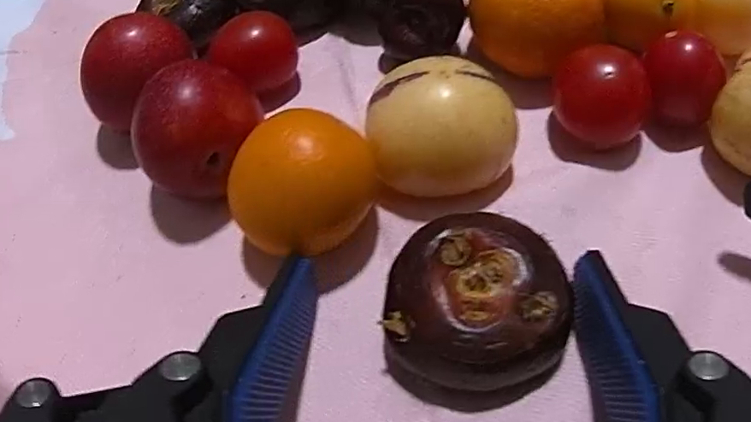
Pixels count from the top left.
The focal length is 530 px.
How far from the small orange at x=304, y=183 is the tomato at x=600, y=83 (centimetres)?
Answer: approx. 8 centimetres
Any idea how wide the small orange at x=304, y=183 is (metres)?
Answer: approx. 0.03 metres
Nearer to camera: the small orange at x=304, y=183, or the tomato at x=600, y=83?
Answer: the small orange
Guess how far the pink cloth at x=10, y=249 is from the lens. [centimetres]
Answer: approx. 12 centimetres
